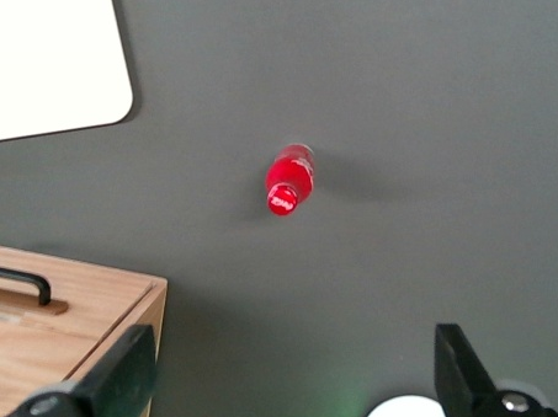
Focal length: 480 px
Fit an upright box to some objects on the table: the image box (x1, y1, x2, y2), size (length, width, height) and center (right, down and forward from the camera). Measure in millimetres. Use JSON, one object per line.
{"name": "red bottle", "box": [265, 144, 314, 216], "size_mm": [51, 45, 162], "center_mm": [13, -39, 543]}

